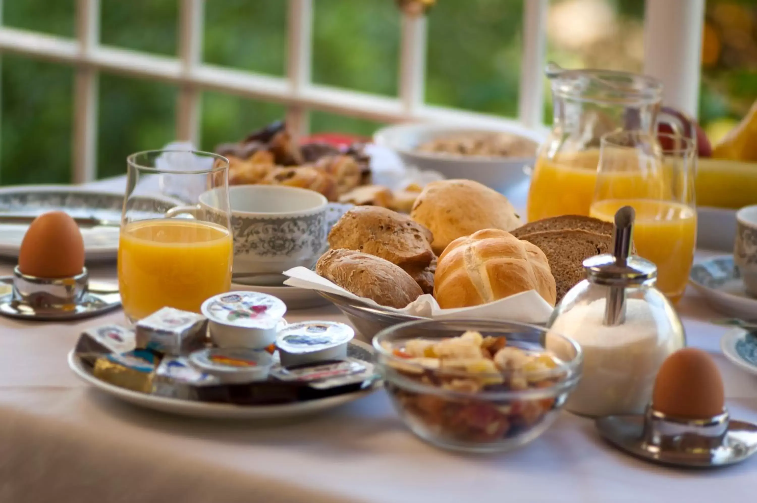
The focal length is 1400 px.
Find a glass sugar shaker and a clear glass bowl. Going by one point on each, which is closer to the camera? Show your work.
Glass sugar shaker: at (618, 329), depth ≈ 91.3 cm
Clear glass bowl: at (482, 404), depth ≈ 82.8 cm
Depths: 82.8 < 91.3
Answer: clear glass bowl
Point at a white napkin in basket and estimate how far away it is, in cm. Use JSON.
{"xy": [429, 306], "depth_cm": 98.0}
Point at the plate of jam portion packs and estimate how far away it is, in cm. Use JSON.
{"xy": [213, 390], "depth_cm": 86.2}
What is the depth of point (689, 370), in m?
0.854
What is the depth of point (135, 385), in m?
0.881
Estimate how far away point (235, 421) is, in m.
0.882
